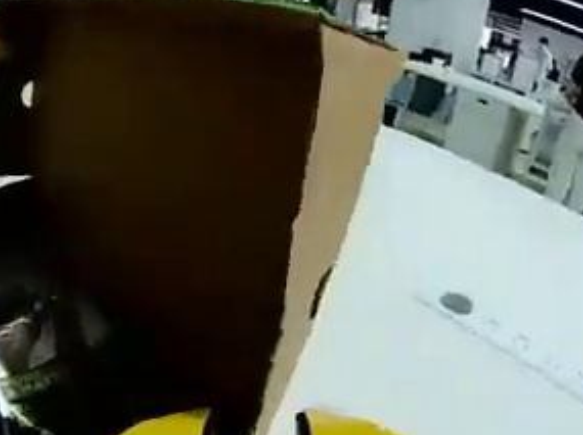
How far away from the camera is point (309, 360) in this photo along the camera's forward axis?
33.1 centimetres

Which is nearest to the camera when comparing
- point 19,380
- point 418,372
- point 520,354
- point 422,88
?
point 19,380

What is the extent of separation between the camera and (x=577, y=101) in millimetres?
2090

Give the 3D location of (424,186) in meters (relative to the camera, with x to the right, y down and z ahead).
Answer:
(0.233, -0.054, 0.729)

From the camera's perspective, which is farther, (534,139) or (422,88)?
(422,88)

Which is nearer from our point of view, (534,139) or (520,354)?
(520,354)

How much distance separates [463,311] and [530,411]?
13.9cm

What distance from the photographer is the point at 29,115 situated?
0.287m

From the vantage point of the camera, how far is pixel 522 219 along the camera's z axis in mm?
689

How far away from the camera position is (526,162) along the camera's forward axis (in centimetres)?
272.4

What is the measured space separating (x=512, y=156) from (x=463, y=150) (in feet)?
1.420

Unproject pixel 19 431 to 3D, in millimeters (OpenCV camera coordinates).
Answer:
(-125, 101, 153)

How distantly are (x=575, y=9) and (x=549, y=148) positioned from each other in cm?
412.7

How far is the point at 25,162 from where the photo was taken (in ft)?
0.996

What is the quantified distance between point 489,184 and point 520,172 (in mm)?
2336

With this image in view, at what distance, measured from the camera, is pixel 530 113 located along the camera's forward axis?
8.720 ft

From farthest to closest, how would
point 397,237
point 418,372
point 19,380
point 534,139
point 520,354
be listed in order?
point 534,139 > point 397,237 > point 520,354 > point 418,372 > point 19,380

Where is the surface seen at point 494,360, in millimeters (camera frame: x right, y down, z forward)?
(195, 134, 363)

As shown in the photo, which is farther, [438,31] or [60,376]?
[438,31]

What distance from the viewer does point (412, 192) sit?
2.265 ft

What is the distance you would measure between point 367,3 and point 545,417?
616.9 centimetres

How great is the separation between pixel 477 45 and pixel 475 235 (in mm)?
5394

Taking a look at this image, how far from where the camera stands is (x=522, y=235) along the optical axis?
24.75 inches
